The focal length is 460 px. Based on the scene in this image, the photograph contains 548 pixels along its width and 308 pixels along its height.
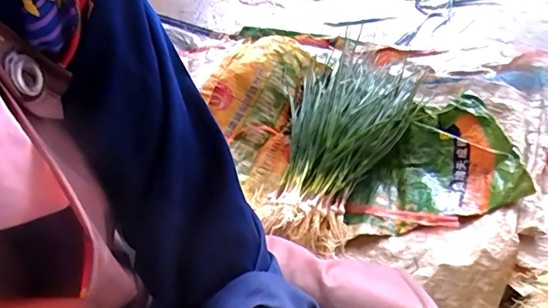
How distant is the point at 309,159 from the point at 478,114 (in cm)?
36.2

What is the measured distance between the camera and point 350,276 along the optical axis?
37.2cm

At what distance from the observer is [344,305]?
0.345 m

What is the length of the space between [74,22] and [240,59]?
0.888m

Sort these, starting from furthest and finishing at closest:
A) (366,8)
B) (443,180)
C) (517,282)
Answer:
(366,8) → (443,180) → (517,282)

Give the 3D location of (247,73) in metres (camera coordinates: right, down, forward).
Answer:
(-0.062, -0.188, 1.061)

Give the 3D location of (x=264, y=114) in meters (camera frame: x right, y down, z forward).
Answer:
(-0.022, -0.089, 1.043)

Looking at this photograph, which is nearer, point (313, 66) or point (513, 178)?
point (513, 178)

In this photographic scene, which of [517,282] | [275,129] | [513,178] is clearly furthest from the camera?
[275,129]

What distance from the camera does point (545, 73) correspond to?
1.006 metres

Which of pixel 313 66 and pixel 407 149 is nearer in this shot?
pixel 407 149

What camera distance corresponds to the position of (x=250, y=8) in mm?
1455

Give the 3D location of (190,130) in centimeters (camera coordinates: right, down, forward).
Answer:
(-5.9, -1.7, 32.1)

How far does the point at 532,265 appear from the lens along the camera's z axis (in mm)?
715

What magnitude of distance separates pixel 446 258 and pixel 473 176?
192mm

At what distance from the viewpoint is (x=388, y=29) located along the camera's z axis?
127.7 cm

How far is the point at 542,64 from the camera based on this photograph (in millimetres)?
1040

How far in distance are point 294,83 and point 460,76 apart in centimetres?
38.0

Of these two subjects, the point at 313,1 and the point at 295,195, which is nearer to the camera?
the point at 295,195

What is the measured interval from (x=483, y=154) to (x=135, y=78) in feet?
2.565

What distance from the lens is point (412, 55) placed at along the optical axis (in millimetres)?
1152

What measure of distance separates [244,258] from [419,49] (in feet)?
3.325

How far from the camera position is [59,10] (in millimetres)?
217
